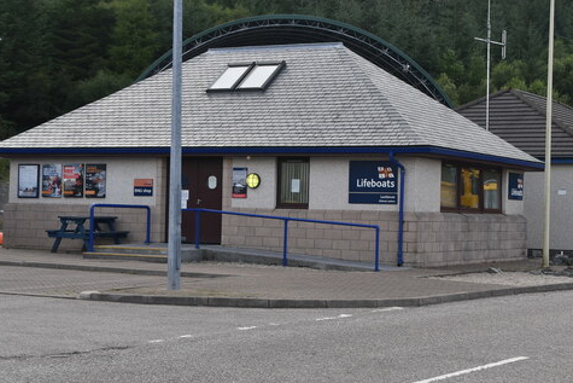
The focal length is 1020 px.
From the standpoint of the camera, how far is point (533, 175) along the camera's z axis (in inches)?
1290

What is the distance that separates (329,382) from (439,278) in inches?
488

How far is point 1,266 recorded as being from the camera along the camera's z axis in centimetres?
2283

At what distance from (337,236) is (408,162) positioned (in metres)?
2.44

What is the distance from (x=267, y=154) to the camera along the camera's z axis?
25013 millimetres

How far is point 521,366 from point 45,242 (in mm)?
19758

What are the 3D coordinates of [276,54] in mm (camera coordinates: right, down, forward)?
(-284, -4010, 29824)

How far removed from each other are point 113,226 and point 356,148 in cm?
698

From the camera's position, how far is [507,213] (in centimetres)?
2922

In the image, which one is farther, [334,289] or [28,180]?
[28,180]

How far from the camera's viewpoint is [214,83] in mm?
29043

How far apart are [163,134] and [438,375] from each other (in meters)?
18.1

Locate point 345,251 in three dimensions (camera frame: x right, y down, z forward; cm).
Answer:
(140, 143, 2418)

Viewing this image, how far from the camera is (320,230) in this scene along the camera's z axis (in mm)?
24490

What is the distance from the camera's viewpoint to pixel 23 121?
7911 centimetres

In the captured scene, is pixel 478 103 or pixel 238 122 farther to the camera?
pixel 478 103

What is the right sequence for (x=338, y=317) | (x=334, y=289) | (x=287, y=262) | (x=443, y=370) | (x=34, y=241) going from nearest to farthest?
1. (x=443, y=370)
2. (x=338, y=317)
3. (x=334, y=289)
4. (x=287, y=262)
5. (x=34, y=241)

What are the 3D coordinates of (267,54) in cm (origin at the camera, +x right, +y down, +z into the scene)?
(-57, -404, 3007)

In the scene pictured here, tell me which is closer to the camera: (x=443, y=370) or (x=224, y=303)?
(x=443, y=370)

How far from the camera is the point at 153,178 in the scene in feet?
86.9

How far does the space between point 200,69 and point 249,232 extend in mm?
7107

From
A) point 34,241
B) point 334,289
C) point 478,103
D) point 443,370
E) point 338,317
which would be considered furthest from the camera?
point 478,103

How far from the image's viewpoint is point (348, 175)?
24500 millimetres
